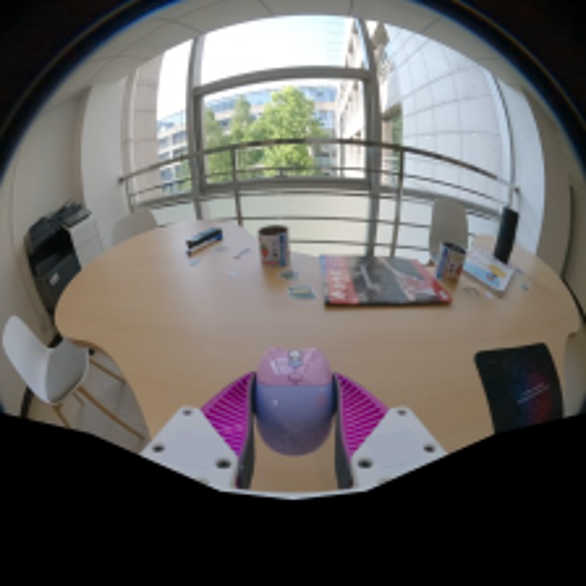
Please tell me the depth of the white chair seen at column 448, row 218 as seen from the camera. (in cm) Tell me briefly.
117.1 cm, roughly.
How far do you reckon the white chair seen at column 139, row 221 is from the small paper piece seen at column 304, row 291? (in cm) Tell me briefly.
About 136.5 cm.
